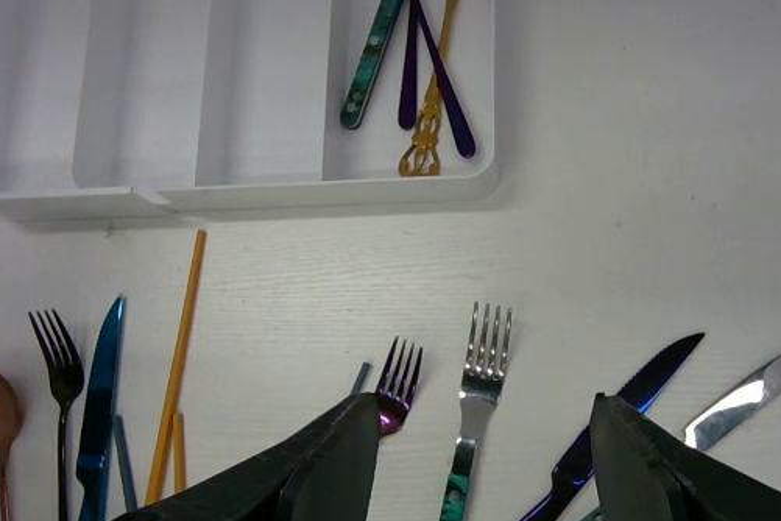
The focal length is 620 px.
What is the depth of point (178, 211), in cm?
39.7
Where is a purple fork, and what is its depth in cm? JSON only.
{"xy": [395, 393], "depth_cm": 36.2}
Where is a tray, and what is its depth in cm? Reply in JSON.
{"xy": [166, 81], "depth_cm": 41.4}
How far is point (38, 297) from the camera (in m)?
0.406
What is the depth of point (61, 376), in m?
0.392
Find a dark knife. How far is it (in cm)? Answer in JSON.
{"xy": [574, 468], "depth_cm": 34.3}
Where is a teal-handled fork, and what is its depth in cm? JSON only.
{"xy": [484, 372], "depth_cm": 36.0}
